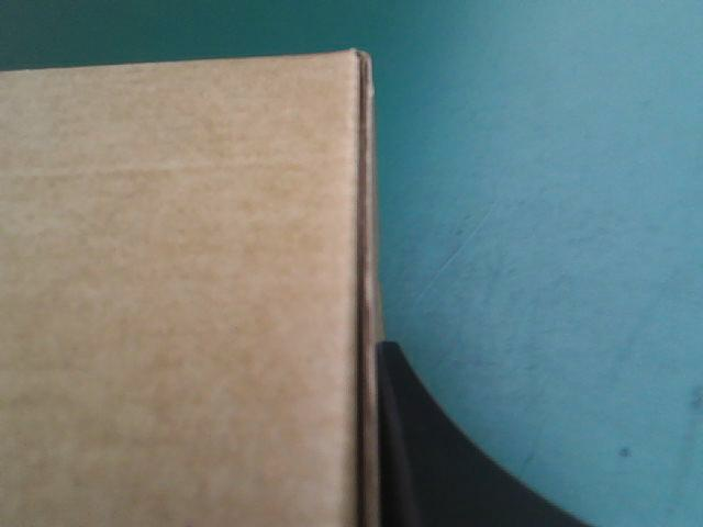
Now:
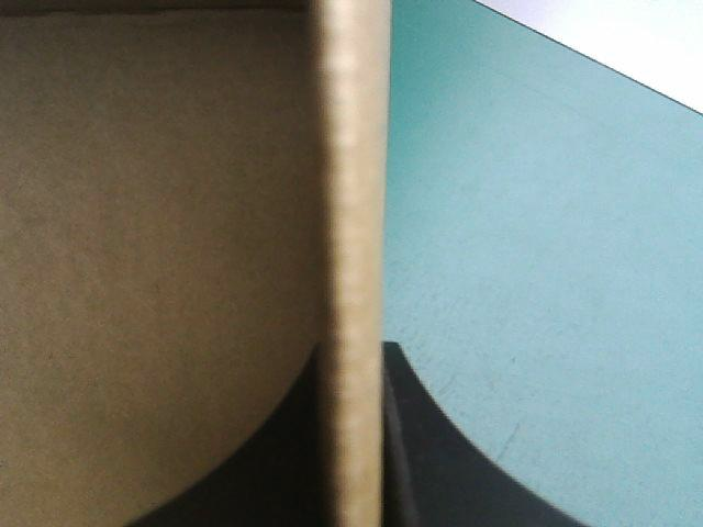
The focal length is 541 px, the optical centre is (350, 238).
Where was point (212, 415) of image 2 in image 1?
out of view
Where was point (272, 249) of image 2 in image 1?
out of view
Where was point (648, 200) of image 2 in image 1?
out of view
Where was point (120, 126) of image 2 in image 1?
out of view
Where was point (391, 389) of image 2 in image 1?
on the gripper
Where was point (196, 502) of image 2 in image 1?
on the gripper
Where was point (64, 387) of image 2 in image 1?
out of view
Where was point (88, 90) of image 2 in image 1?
out of view
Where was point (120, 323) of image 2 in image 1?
out of view
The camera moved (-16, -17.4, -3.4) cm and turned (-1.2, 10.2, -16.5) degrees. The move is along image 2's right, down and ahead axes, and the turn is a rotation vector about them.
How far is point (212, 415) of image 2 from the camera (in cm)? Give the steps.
In image 1: out of view, so can't triangulate
Estimated depth ~ 18.8 cm
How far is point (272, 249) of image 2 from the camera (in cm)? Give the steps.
In image 1: out of view, so can't triangulate
Estimated depth ~ 18.2 cm
